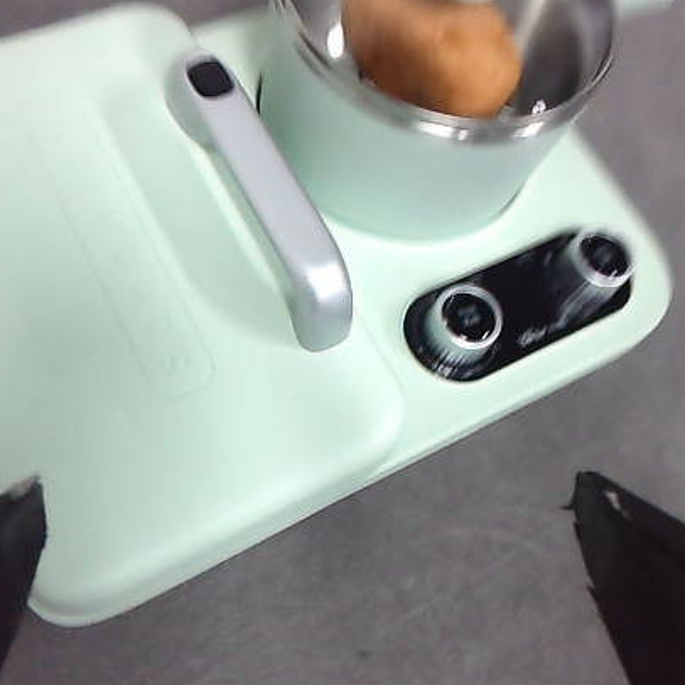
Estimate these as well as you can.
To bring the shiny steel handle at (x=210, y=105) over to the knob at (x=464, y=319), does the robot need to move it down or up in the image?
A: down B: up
A
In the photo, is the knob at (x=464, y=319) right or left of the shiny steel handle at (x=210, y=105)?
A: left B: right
B
